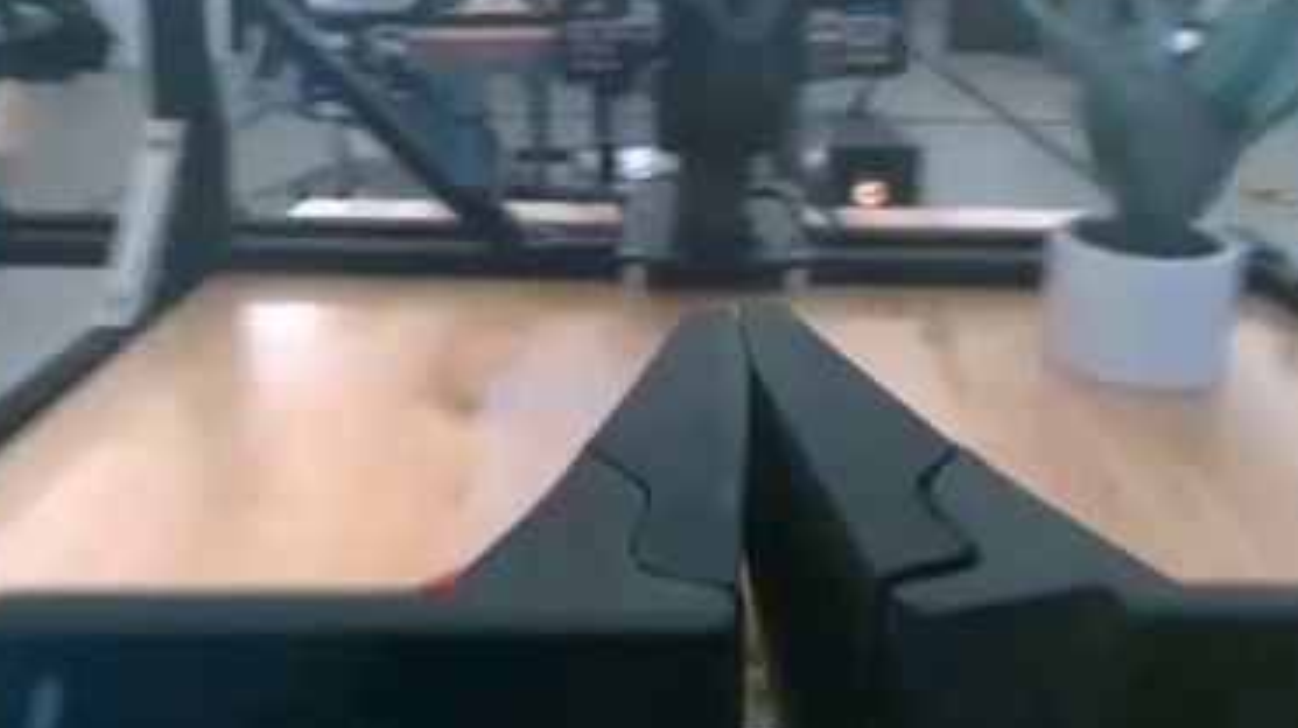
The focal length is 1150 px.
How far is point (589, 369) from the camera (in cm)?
64.2
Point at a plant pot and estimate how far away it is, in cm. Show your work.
Position in the image: (1138, 309)
Endpoints: (1130, 385), (1145, 256)
Apparent span = sqrt((1145 - 1130)^2 + (385 - 256)^2) = 130 px
Real span ≈ 7.1 cm
Distance from the camera = focal length * real span / apparent span = 1150 * 7.1 / 130 = 62.8 cm
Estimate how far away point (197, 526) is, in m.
0.477
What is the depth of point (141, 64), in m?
0.777
